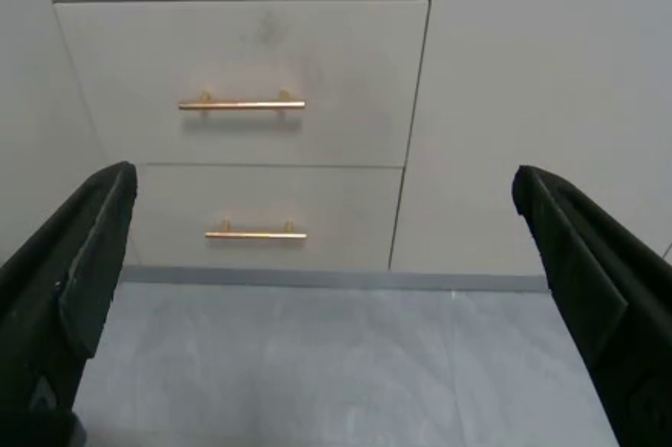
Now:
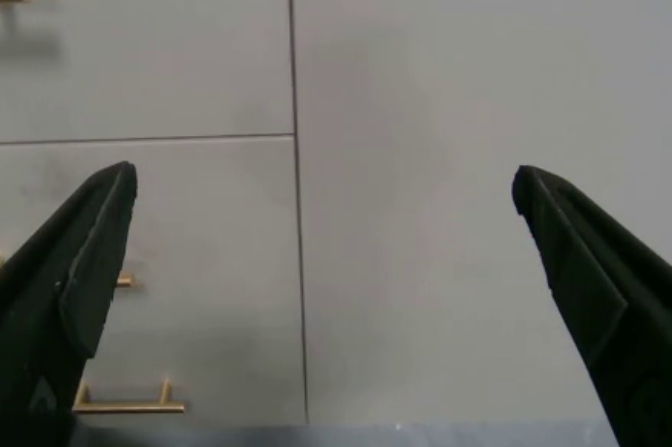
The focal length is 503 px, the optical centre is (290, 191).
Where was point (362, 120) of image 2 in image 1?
out of view
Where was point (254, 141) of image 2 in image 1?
[402, 4]
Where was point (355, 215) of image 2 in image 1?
[457, 65]
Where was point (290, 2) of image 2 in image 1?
out of view
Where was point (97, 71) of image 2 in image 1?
out of view
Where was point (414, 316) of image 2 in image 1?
[484, 159]
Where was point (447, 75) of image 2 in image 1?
out of view
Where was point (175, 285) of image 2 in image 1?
[323, 121]
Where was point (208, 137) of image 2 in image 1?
[373, 0]
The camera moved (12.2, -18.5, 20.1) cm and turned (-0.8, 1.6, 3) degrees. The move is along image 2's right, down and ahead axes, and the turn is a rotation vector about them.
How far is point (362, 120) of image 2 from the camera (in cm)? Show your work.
Match in image 1: out of view, so can't triangulate
Depth ~ 33.9 cm
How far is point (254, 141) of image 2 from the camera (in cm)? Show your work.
Match in image 1: (402, 4)
Lens distortion: small
Corrected for the turn = (402, 4) rotated by (0.8, -1.6, -3) degrees = (378, -8)
Parallax in y = -8 - 141 = -149 px
Pixels from centre = -8 - 191 = -199 px
Depth = (focal length * move down - pixels from centre * move ahead) / parallax = (503 * (-18.5) - (-199) * 20.1) / (-149) = (-9305.5 - (-3999.9)) / (-149) = -5305.6 / (-149) = 35.6 cm
